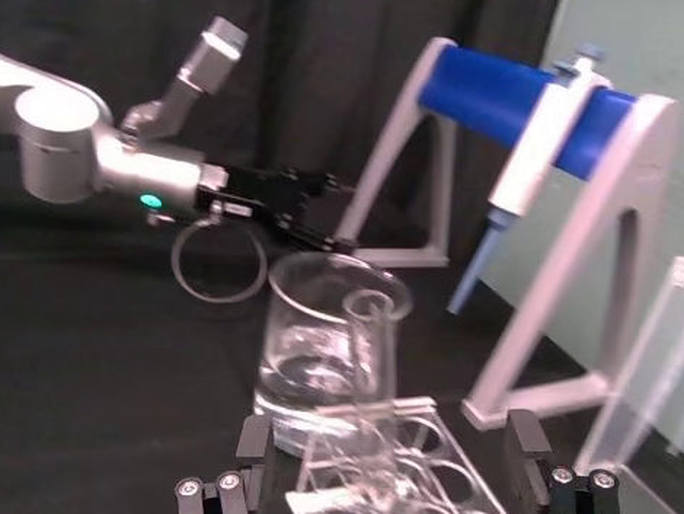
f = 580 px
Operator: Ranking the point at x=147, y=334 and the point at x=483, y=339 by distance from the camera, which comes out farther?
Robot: The point at x=483, y=339 sits farther back.
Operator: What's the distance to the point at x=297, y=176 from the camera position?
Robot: It's about 552 millimetres away.
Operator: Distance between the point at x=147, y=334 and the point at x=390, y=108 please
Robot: About 664 millimetres.
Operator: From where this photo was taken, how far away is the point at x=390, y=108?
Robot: I'd estimate 1011 millimetres.
